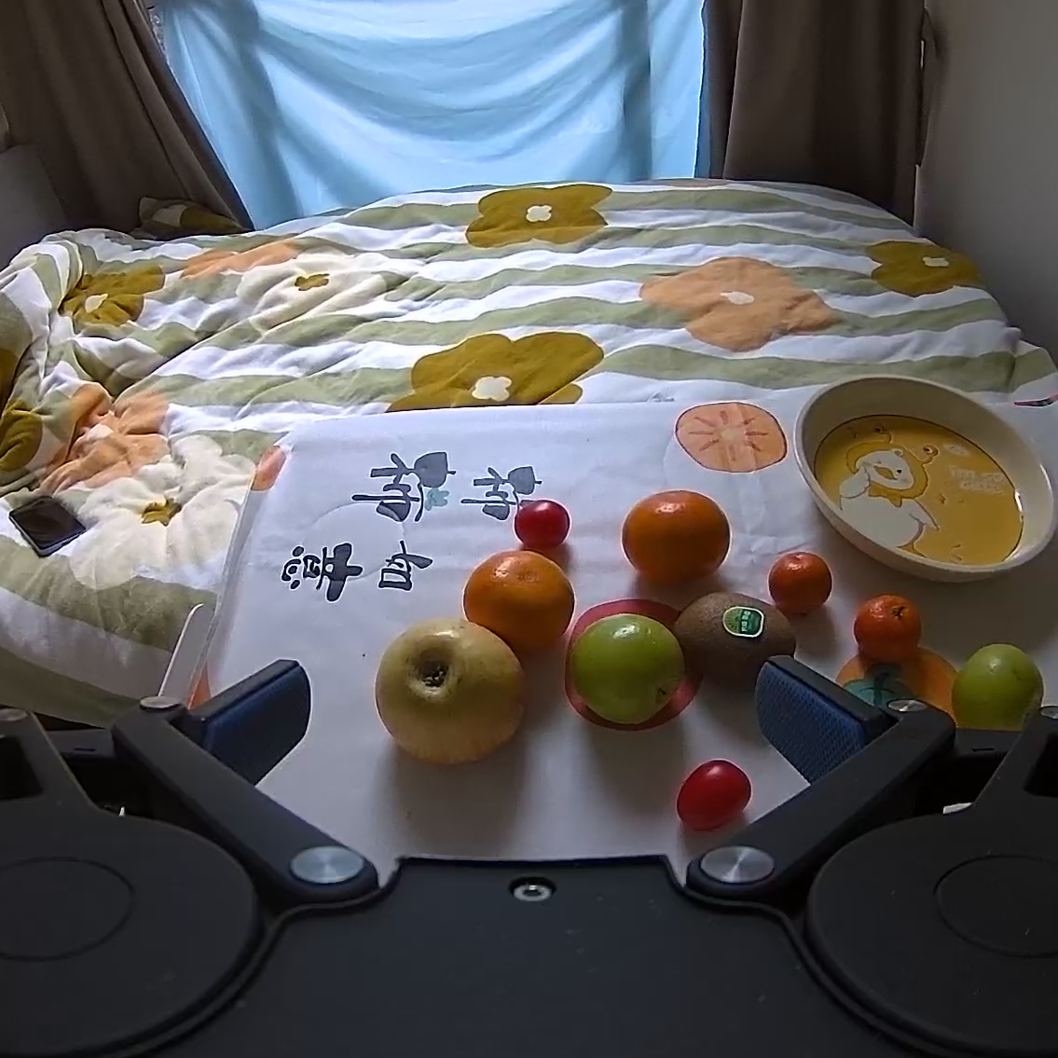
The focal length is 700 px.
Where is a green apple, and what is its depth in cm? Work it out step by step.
Position in the image: (625, 658)
Edges: (586, 705), (665, 626)
Apparent size = √((665 − 586)² + (705 − 626)²) = 112 px
Actual size ≈ 5.3 cm
Depth = focal length × actual size / apparent size = 700 × 5.3 / 112 = 33.1 cm
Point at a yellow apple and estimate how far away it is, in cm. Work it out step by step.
Position in the image: (448, 687)
Edges: (375, 691), (523, 691)
Apparent size = 523 − 375 = 148 px
Actual size ≈ 6.9 cm
Depth = focal length × actual size / apparent size = 700 × 6.9 / 148 = 32.6 cm
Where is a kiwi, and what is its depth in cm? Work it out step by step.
Position in the image: (718, 653)
Edges: (723, 681), (745, 595)
Apparent size = √((745 − 723)² + (681 − 595)²) = 89 px
Actual size ≈ 4.5 cm
Depth = focal length × actual size / apparent size = 700 × 4.5 / 89 = 35.4 cm
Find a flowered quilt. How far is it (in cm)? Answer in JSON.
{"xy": [132, 380], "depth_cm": 99.1}
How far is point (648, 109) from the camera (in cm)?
148.3
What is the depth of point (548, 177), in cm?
159.1
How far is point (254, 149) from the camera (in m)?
1.49
